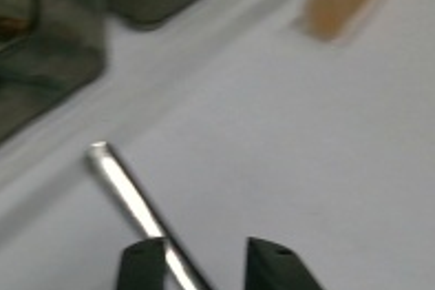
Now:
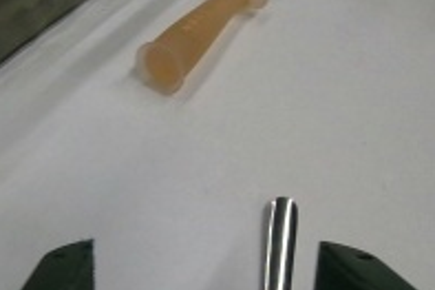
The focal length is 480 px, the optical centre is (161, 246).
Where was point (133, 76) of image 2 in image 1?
[294, 26]
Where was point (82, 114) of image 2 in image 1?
[250, 54]
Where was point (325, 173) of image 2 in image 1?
out of view
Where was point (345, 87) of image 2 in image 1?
out of view
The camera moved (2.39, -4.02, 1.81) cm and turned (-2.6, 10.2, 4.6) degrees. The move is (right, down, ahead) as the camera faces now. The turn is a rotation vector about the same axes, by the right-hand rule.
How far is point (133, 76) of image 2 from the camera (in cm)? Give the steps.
Match in image 1: (294, 26)
Lens distortion: small
Corrected for the turn = (294, 26) rotated by (2.6, -10.2, -4.6) degrees = (189, -1)
Parallax in y = -1 - 76 = -77 px
Pixels from centre = -1 - 246 = -247 px
Depth = (focal length * move down - pixels from centre * move ahead) / parallax = (480 * (-4.02) - (-247) * 1.81) / (-77) = (-1929.6 - (-447.07)) / (-77) = -1482.53 / (-77) = 19.3 cm
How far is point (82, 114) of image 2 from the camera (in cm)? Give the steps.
Match in image 1: (250, 54)
Lens distortion: small
Corrected for the turn = (250, 54) rotated by (2.6, -10.2, -4.6) degrees = (148, 28)
Parallax in y = 28 - 114 = -86 px
Pixels from centre = 28 - 246 = -218 px
Depth = (focal length * move down - pixels from centre * move ahead) / parallax = (480 * (-4.02) - (-218) * 1.81) / (-86) = (-1929.6 - (-394.58)) / (-86) = -1535.02 / (-86) = 17.8 cm
